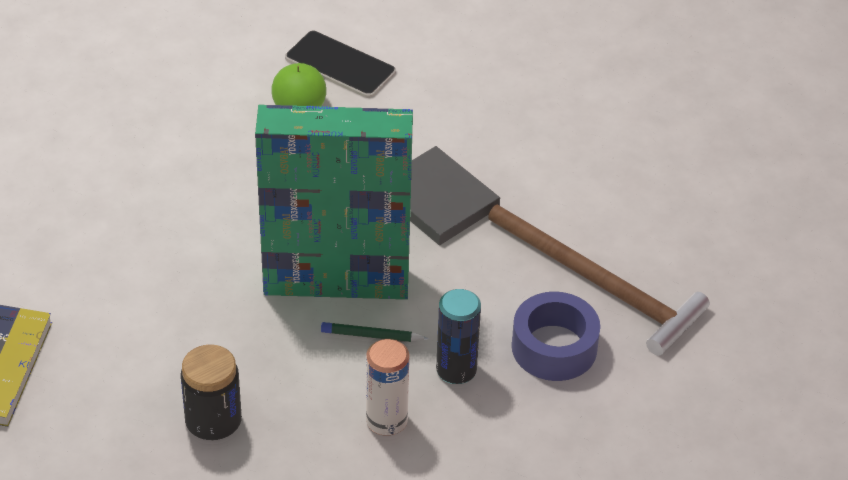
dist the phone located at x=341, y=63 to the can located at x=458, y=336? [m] Estimated: 0.64 m.
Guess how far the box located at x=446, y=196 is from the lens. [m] Depth: 2.81 m.
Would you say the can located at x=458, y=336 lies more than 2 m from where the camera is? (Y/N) Y
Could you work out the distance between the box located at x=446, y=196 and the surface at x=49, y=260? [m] Looks like 0.55 m.
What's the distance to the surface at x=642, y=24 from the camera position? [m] I'd say 3.11 m.
